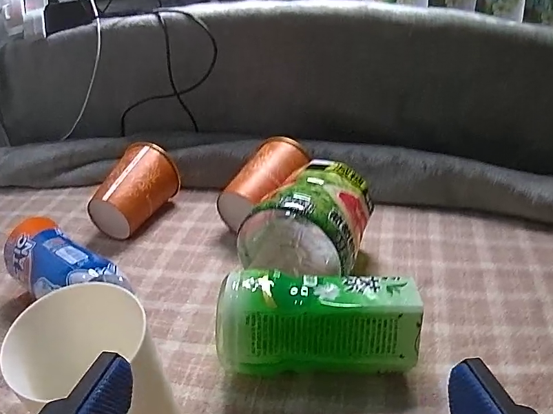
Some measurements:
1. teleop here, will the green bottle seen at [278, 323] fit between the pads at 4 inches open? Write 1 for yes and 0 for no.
1
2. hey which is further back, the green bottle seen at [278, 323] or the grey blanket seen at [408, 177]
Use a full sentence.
When the green bottle seen at [278, 323] and the grey blanket seen at [408, 177] are compared by camera distance, the farther is the grey blanket.
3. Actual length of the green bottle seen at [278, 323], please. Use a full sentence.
End to end, the green bottle seen at [278, 323] spans about 4.5 inches.
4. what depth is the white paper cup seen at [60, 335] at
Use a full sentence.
The white paper cup seen at [60, 335] sits 7.5 inches from the camera.
